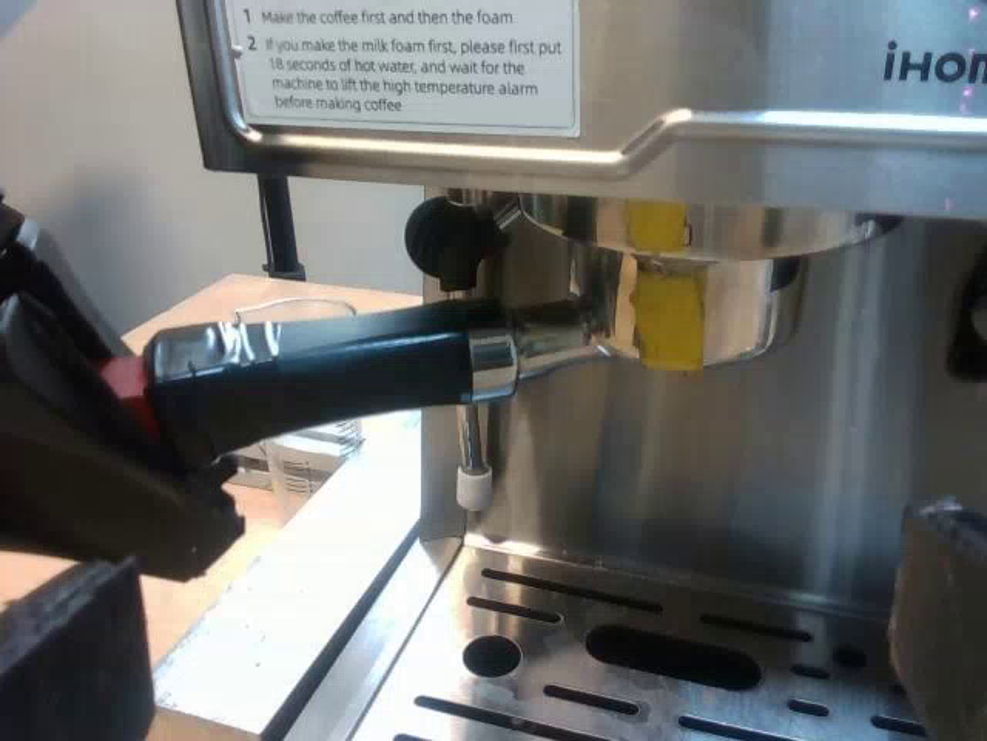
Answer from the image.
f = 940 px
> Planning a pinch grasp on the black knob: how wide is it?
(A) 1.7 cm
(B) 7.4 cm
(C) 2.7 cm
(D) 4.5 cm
(C)
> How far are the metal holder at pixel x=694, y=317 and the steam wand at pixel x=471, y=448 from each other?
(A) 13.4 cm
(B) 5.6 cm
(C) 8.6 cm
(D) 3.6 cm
(A)
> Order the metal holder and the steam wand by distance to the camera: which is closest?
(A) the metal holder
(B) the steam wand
(A)
